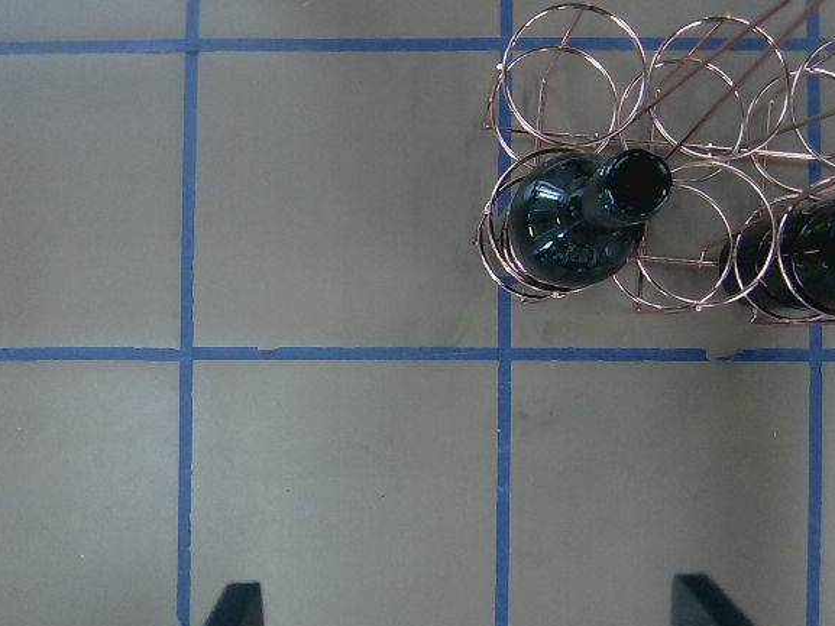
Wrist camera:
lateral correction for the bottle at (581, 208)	right
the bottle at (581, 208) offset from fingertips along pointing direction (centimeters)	16.7
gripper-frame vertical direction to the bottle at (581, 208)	up
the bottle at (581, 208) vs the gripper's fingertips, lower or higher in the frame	higher
